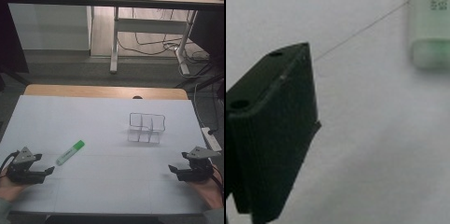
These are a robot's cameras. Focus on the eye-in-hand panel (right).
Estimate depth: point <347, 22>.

16.6 cm

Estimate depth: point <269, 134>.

8.4 cm

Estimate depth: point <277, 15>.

17.3 cm

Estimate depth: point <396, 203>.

12.6 cm

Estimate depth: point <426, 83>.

14.6 cm

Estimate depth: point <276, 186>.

8.9 cm

